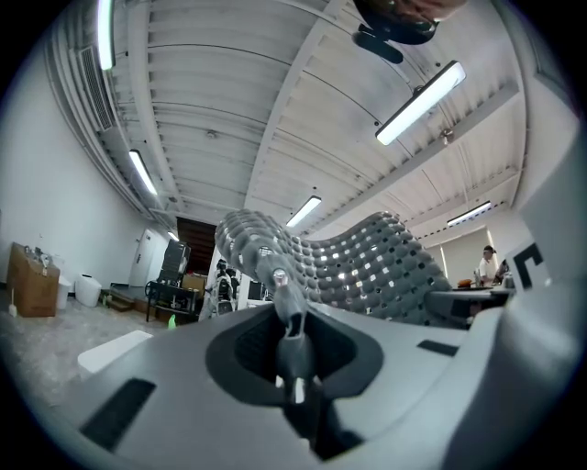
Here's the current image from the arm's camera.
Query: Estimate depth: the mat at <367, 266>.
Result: It's 21cm away.
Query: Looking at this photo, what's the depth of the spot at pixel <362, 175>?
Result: Its depth is about 226cm.
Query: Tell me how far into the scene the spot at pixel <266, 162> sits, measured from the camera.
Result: The camera is 219cm from the spot at pixel <266, 162>.
